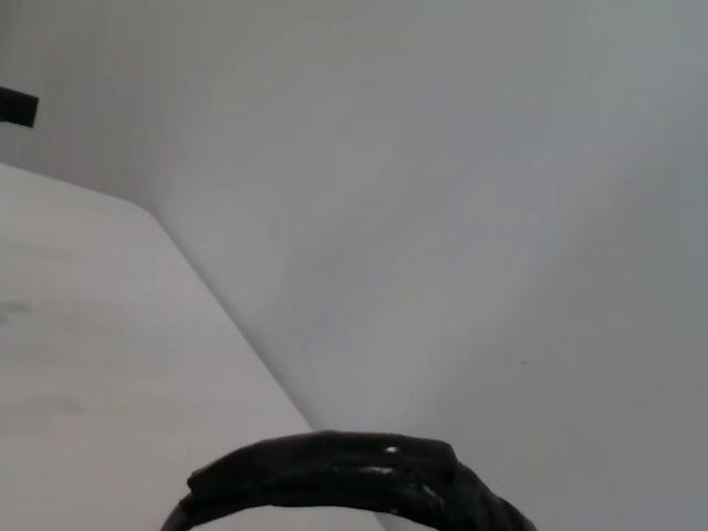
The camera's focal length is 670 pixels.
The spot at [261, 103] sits 651 mm from the camera.
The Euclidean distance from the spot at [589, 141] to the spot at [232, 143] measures 360 mm.
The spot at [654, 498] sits 385 mm from the camera.
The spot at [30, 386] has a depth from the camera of 399 mm.
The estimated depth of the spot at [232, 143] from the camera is 669 mm.
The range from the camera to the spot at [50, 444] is 369 mm.
